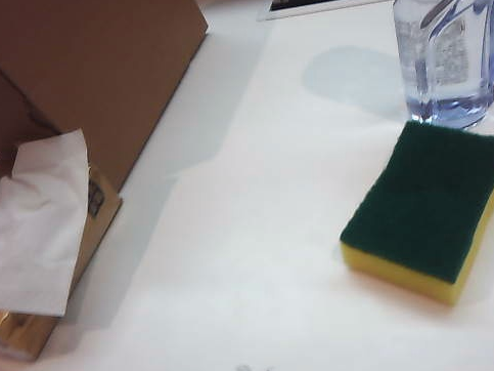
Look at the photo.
> The sponge near x=413, y=234: how wide in mm? A rough figure will do. Reply in plain English.
The real width of the sponge near x=413, y=234 is roughly 67 mm.
> How long does the sponge near x=413, y=234 measure from end to end in mm? A rough figure will do. Reply in plain English.
Measured along its longest side, the sponge near x=413, y=234 is about 105 mm.
> Tell me the distance from the camera to the bottle near x=447, y=0. (Unit: mm) A rough figure will do. Reply in plain English.
The bottle near x=447, y=0 appears at a camera distance of 258 mm.
> Compare the depth of the sponge near x=413, y=234 and the brown cardboard box near x=84, y=41. Which is farther? Reply in plain English.
Looking at the sponge near x=413, y=234 and the brown cardboard box near x=84, y=41, the one further back is the brown cardboard box.
